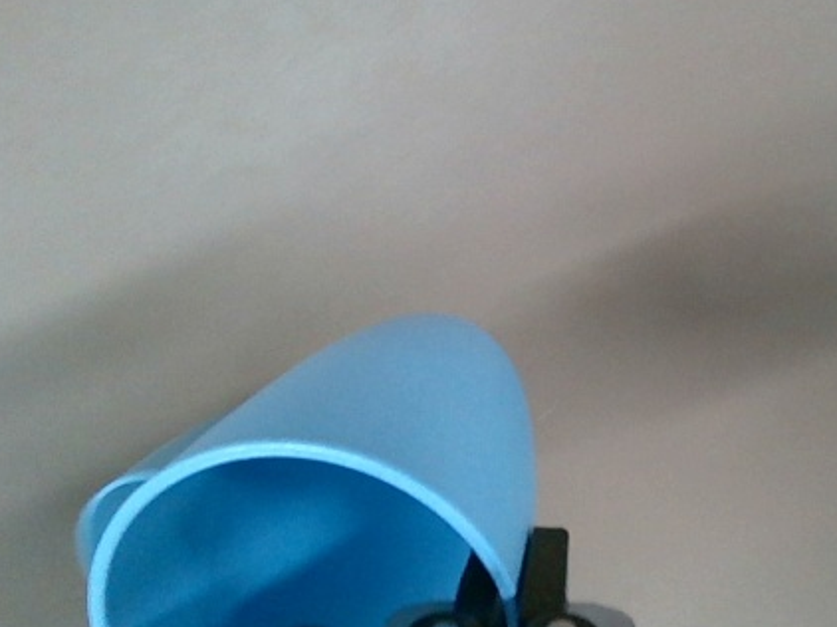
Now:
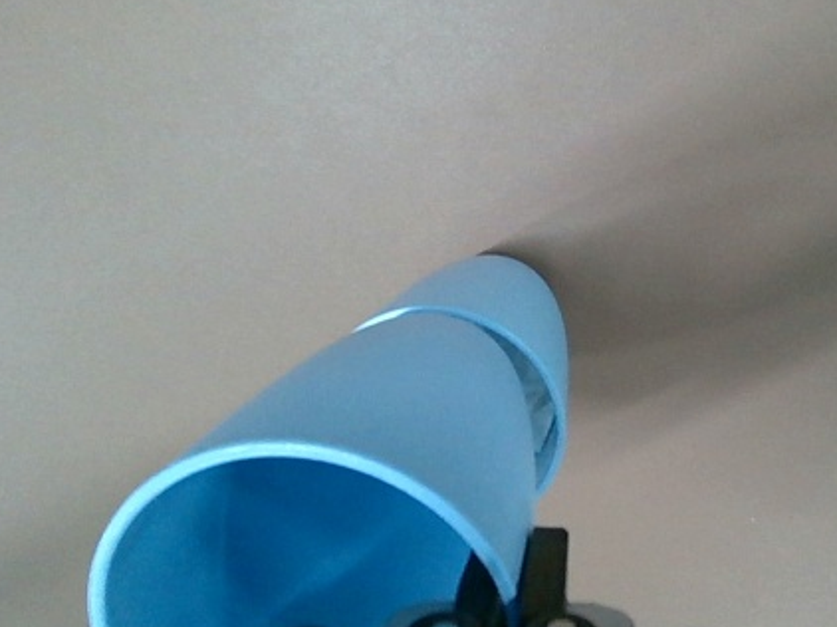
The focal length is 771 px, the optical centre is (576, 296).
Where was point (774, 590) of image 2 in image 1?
out of view
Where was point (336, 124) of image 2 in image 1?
[159, 295]
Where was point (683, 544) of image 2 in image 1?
out of view
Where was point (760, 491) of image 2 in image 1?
hidden
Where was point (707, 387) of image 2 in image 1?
hidden
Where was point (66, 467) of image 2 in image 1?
out of view
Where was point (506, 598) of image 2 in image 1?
on the gripper
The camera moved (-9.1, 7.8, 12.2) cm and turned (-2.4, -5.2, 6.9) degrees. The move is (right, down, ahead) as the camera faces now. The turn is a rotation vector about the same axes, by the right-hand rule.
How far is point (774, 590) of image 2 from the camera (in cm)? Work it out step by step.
Match in image 1: out of view, so can't triangulate
Estimated depth ≈ 37.4 cm
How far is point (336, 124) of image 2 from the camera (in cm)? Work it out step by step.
Match in image 1: (159, 295)
Lens distortion: small
Corrected for the turn = (159, 295) rotated by (2.4, 5.2, -6.9) degrees = (246, 307)
Parallax in y = 307 − 124 = 183 px
Pixels from centre = 307 − 296 = 11 px
Depth = (focal length × move down − pixels from centre × move ahead) ÷ parallax = (771 × 7.8 − 11 × 12.2) ÷ 183 = (6013.8 − 134.2) ÷ 183 = 5879.6 ÷ 183 = 32.1 cm
